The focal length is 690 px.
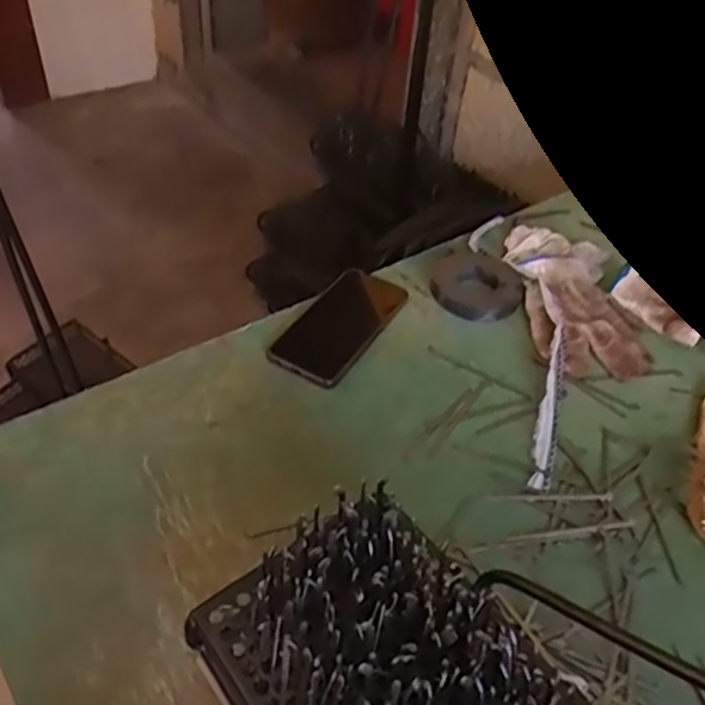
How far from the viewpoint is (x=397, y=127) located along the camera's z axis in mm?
1392

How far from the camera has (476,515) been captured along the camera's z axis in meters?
0.55

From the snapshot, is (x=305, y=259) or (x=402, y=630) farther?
(x=305, y=259)

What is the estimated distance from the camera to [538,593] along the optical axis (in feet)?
1.20

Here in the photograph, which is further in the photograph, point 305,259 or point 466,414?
point 305,259

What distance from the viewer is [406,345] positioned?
69.3 cm

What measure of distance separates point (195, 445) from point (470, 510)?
0.758 feet

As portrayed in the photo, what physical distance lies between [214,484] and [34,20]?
235.6cm

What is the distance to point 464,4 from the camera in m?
1.31

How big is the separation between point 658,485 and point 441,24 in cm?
107.6

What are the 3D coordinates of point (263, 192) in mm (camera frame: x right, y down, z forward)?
(-230, -412, 1791)

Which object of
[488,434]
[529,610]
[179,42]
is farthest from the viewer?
[179,42]

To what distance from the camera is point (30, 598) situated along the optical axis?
46.8 cm

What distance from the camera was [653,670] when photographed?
46.5 cm

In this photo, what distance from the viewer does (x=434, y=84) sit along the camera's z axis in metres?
1.44

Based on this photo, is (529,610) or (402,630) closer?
(402,630)

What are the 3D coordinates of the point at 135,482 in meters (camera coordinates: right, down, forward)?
(-0.169, 0.101, 0.540)

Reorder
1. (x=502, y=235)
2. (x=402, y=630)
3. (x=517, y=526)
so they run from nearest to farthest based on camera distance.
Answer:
(x=402, y=630) → (x=517, y=526) → (x=502, y=235)

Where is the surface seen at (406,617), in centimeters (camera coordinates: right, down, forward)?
(2.8, 13.7, 36.0)

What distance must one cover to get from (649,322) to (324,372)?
1.169 ft

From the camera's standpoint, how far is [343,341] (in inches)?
26.47

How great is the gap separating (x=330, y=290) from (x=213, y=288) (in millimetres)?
1048

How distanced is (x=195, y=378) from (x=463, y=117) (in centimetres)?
103.8
